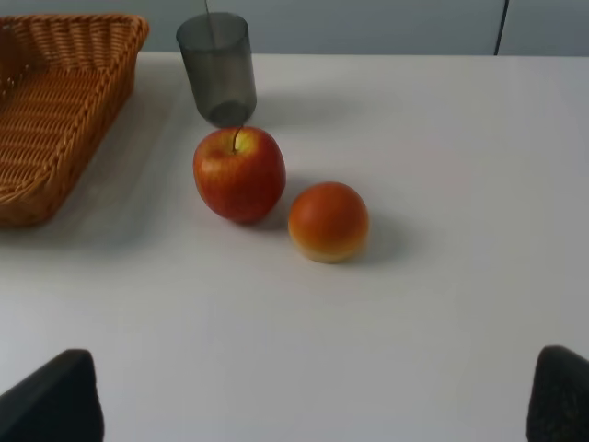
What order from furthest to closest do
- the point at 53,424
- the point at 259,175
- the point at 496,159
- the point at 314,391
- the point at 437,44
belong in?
the point at 437,44, the point at 496,159, the point at 259,175, the point at 314,391, the point at 53,424

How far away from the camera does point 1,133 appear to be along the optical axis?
1.938 ft

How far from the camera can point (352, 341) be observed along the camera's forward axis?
0.419 m

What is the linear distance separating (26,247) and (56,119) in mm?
168

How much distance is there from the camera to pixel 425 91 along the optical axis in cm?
60.4

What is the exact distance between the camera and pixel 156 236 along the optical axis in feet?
1.627

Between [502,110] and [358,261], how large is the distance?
0.795ft

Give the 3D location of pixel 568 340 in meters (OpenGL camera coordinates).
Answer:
(0.197, -0.086, -0.411)

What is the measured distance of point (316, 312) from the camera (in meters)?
0.437

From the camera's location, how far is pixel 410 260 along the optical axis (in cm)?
46.4

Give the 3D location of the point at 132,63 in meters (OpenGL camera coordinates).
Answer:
(-0.171, 0.165, -0.588)

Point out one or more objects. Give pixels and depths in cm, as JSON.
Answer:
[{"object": "dark translucent cup", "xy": [217, 66], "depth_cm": 53.0}, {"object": "red apple", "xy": [238, 173], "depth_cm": 45.3}, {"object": "wicker basket", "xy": [56, 110], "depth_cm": 61.0}]

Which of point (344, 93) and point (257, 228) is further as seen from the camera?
point (344, 93)

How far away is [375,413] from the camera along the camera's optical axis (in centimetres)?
38.3

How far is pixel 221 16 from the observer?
0.556 metres

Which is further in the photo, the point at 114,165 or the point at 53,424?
the point at 114,165

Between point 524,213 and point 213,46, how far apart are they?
1.087ft

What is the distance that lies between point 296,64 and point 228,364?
0.375m
